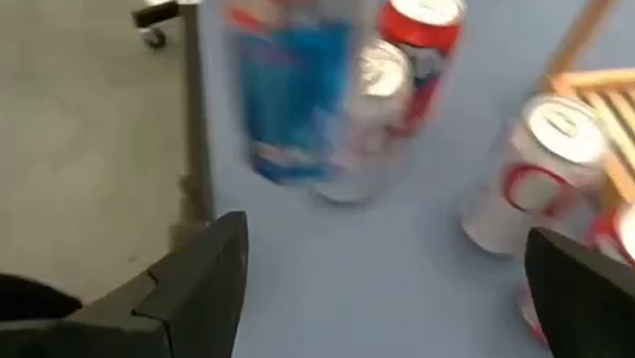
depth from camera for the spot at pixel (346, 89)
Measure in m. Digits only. 0.165
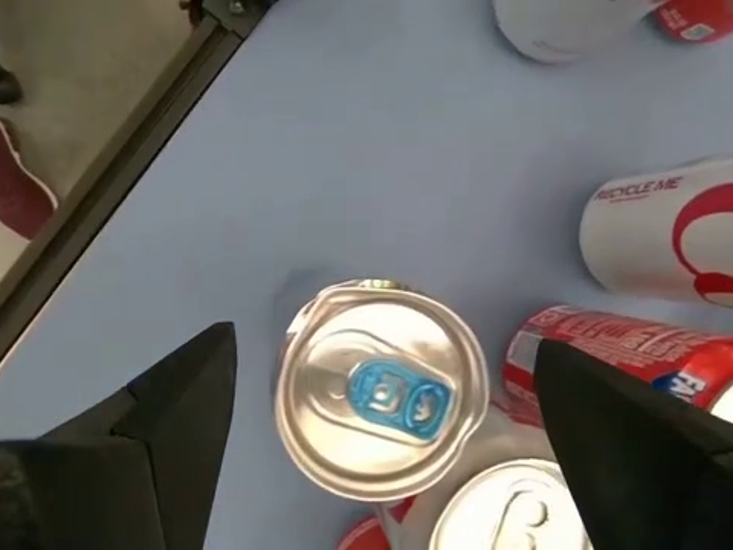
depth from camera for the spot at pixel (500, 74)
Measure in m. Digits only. 0.254
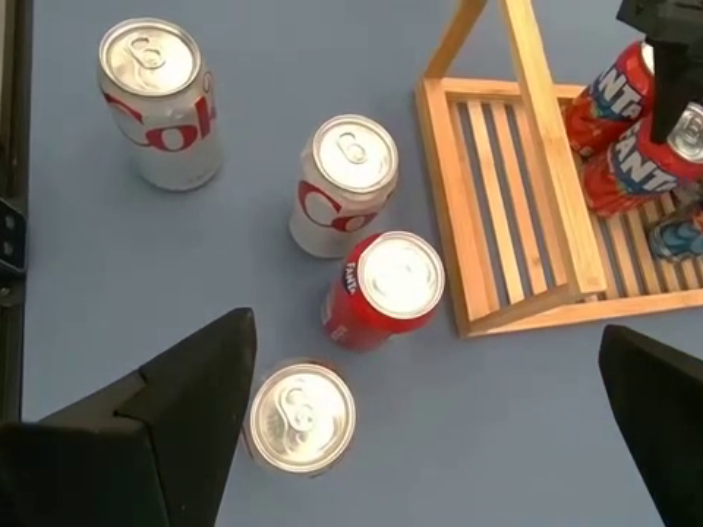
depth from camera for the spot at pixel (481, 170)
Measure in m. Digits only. 0.454
